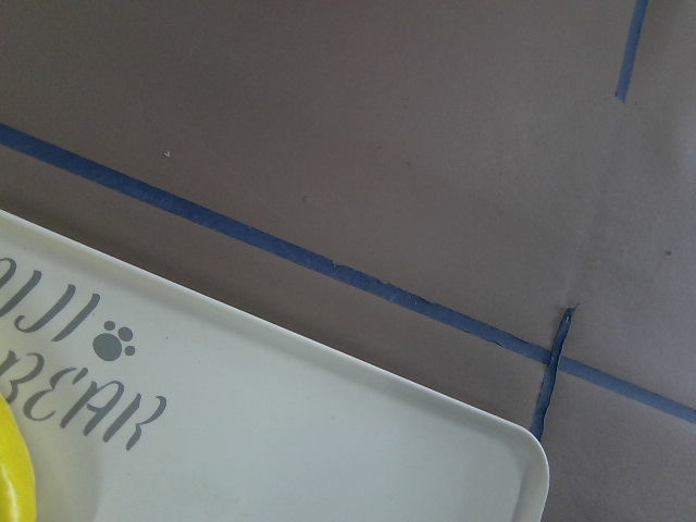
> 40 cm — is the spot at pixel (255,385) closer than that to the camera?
yes
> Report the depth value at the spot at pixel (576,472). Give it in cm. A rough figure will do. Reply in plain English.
34 cm.
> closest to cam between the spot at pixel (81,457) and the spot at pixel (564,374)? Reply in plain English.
The spot at pixel (81,457) is in front.
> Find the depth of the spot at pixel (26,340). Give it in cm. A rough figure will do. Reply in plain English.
Approximately 24 cm.
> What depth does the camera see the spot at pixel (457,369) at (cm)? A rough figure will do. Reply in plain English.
The camera is 32 cm from the spot at pixel (457,369).
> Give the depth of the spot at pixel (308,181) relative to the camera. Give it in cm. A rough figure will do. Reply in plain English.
Depth: 30 cm.
